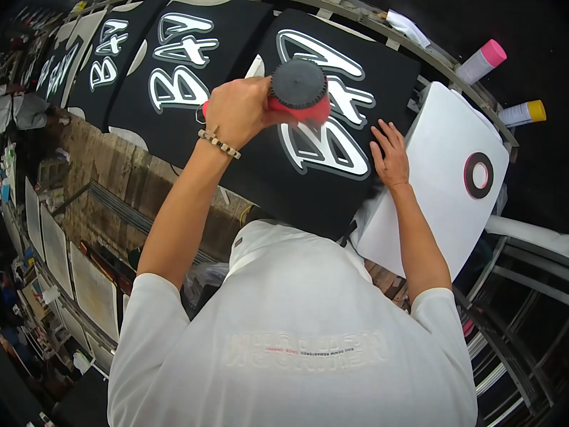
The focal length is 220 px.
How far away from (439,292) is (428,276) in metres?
0.05

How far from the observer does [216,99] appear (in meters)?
0.26

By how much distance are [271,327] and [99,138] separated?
211.9 centimetres

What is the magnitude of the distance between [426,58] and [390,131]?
0.972 ft

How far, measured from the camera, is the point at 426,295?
279 mm

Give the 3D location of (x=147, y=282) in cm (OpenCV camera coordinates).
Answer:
(-19.6, 9.9, 25.7)

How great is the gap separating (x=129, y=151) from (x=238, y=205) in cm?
102.2

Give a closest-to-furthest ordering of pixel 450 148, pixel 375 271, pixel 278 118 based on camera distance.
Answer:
pixel 278 118 → pixel 450 148 → pixel 375 271

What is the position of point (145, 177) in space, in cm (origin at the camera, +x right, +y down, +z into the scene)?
(-105.7, -27.4, 141.5)

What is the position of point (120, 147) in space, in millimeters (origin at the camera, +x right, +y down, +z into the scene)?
(-1331, -544, 1353)

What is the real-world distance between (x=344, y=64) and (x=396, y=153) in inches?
10.27

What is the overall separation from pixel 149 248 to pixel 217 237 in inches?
45.21

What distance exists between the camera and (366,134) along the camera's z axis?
48.6 cm

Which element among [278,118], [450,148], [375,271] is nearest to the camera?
[278,118]

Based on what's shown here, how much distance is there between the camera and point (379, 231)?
1.782 ft

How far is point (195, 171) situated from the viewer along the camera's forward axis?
272mm

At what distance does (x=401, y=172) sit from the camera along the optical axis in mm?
455

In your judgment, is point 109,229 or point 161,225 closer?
point 161,225

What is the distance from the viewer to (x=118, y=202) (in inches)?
57.25

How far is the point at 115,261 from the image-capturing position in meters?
1.61

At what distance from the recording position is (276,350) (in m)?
0.20

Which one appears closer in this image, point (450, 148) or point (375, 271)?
point (450, 148)
